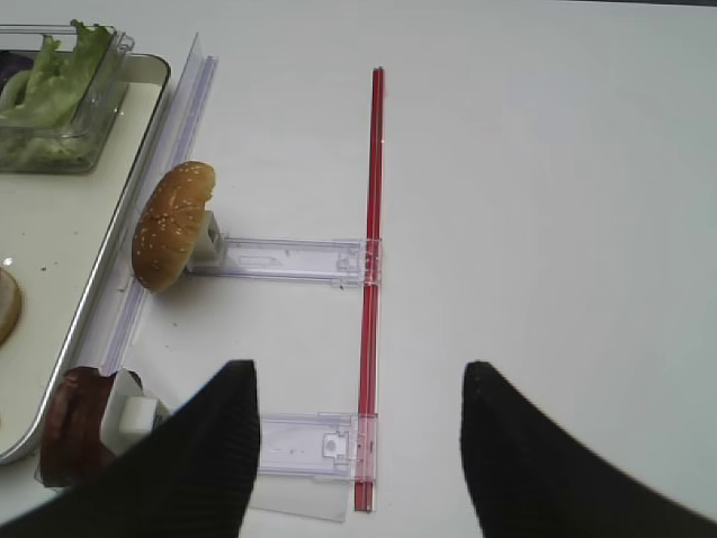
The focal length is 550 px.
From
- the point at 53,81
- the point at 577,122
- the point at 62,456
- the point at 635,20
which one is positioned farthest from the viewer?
the point at 635,20

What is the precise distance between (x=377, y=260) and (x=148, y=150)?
0.211 m

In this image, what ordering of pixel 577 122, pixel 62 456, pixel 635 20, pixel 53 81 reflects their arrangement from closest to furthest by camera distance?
pixel 62 456, pixel 53 81, pixel 577 122, pixel 635 20

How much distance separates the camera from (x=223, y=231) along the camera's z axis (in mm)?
419

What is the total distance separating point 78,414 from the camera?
28.3 cm

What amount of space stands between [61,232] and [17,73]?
0.155m

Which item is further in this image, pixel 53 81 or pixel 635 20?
pixel 635 20

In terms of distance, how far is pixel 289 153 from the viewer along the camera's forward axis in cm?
46.5

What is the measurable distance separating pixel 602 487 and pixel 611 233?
39.1 cm

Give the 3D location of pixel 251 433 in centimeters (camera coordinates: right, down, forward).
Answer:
(-2.2, 3.4, 11.4)

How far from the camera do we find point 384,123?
0.488m

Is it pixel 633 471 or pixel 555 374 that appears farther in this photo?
pixel 555 374

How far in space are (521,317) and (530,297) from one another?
19 millimetres

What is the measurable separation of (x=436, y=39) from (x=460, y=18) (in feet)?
0.156

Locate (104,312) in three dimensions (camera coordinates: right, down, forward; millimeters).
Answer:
(-173, 29, 379)

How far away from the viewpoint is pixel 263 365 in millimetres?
359

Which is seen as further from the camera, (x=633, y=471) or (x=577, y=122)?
(x=577, y=122)

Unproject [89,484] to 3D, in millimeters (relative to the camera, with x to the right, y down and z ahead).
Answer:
(-36, 29, 75)

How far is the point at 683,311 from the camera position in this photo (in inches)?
15.24

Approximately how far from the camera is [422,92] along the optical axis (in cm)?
51.1

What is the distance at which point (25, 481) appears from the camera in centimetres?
31.7

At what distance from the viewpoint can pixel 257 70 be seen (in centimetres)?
52.5

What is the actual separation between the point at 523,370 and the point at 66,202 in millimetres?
361
